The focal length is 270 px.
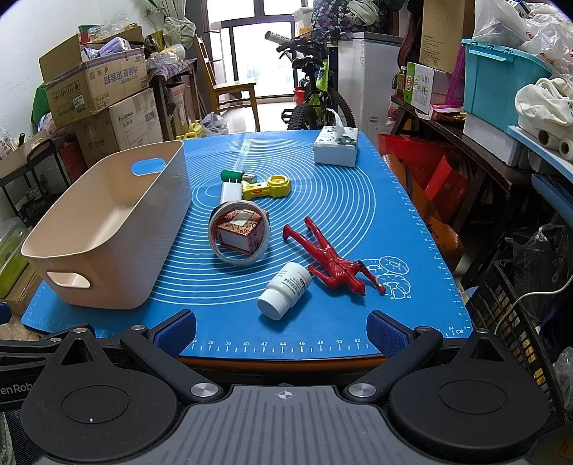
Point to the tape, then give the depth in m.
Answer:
(238, 257), 0.369 m

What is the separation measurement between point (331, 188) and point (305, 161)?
5.17 inches

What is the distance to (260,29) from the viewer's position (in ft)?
7.554

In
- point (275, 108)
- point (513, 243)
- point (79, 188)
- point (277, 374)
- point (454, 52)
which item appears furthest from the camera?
point (275, 108)

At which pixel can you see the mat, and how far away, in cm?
(412, 222), 40.7 cm

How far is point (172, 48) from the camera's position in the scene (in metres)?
1.307

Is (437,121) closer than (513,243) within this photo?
No

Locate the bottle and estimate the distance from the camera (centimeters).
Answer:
[284,289], 28.1 centimeters

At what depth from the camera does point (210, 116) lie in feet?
6.068

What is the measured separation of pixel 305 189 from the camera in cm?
48.9

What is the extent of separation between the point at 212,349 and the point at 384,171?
48.7cm

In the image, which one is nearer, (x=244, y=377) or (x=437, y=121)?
(x=244, y=377)

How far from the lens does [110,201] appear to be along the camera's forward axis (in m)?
0.458

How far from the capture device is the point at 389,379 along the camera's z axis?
6.2 centimetres

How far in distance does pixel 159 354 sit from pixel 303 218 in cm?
37.0

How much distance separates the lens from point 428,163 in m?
1.019

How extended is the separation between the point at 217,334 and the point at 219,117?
2.004 meters

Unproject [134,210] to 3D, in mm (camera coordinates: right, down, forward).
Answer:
(-167, -46, 263)

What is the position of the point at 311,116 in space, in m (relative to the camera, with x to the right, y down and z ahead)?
(0.100, -0.514, 0.926)

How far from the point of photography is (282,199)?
0.468 metres

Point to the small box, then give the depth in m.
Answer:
(240,232), 0.350 m
